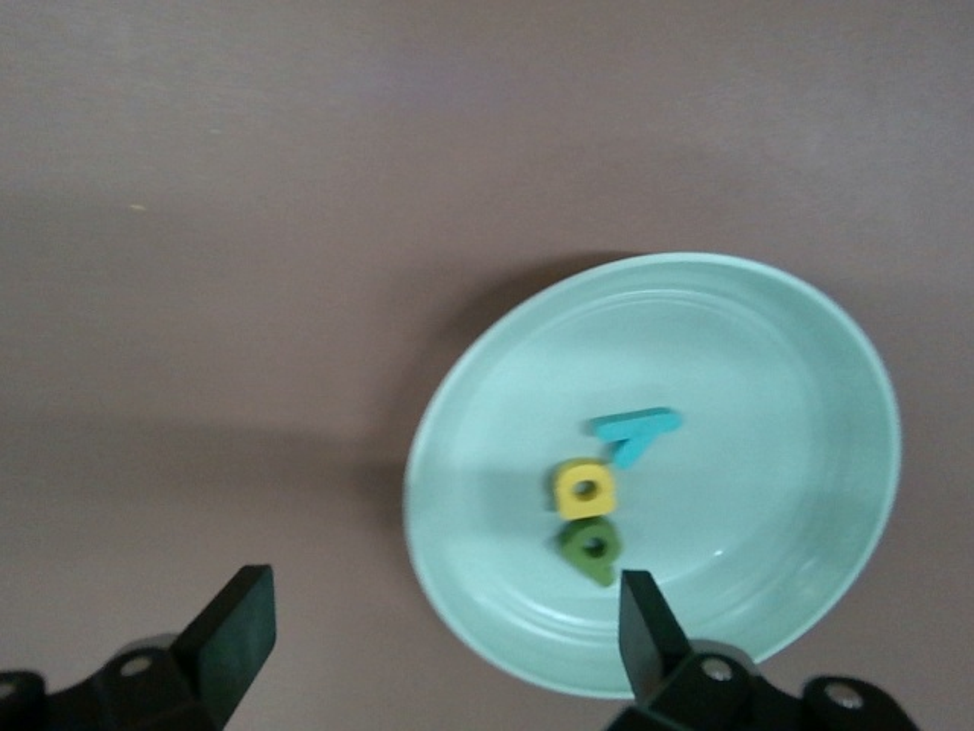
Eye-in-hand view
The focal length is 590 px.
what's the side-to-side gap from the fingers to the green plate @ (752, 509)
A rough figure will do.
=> right 13 cm
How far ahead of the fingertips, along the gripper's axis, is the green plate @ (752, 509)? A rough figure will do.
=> 10 cm
